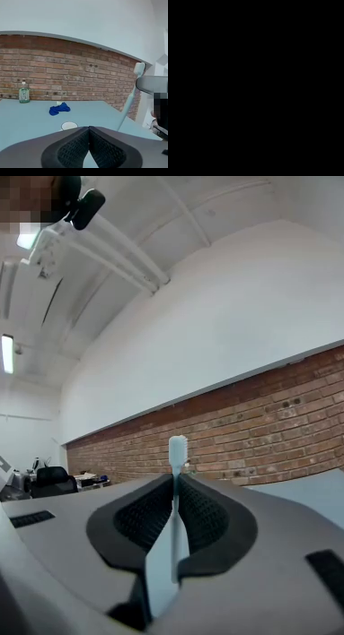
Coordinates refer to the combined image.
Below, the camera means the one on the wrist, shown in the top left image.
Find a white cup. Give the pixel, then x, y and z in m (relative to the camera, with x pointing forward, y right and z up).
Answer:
(69, 125), at (0.380, -0.074, -0.207)

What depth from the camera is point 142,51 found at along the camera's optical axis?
105.9cm

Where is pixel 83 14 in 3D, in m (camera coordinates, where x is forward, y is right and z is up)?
(0.729, -0.017, 0.727)

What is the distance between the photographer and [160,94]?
9.6 centimetres

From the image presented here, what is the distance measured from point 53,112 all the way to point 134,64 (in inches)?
53.86

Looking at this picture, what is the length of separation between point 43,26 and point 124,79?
1.237 m

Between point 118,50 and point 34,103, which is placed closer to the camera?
point 34,103

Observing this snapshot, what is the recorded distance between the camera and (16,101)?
729 millimetres

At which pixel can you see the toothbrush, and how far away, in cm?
(129, 98), 13.9 cm

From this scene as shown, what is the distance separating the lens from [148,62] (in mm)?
1141

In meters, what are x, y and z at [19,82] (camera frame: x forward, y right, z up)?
(0.771, -0.689, 0.026)

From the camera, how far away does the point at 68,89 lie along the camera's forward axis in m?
0.954

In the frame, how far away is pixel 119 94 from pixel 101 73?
18.23 inches

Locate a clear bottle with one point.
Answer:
(24, 93)

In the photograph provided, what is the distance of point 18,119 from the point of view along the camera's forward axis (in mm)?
475

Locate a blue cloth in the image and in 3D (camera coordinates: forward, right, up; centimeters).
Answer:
[59,109], at (67.4, -21.4, -21.6)

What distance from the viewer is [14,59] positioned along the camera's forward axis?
2.350 ft

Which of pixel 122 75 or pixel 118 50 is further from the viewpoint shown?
pixel 122 75

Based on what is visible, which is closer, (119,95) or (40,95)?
(40,95)

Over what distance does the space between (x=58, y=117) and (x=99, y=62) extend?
79.7 centimetres

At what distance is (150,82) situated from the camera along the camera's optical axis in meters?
0.112
